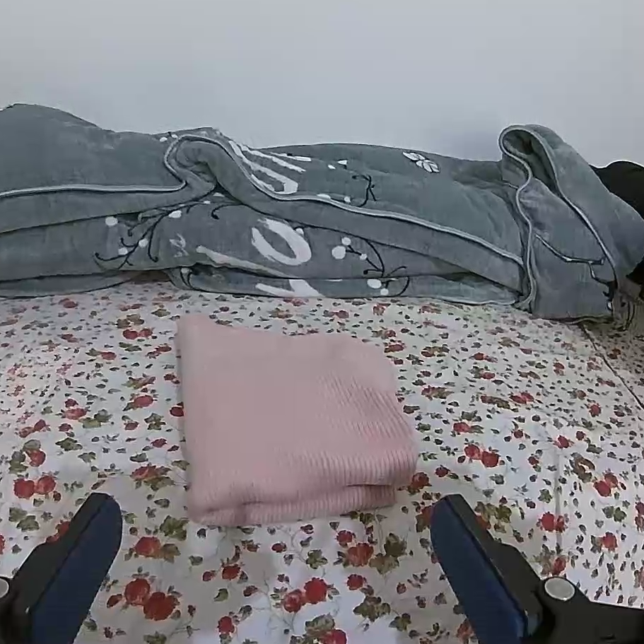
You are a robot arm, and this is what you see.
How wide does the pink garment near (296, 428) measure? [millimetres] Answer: 189 millimetres.
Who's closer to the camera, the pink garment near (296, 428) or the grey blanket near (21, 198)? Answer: The pink garment.
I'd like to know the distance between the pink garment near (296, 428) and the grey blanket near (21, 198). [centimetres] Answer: 53.8 centimetres.
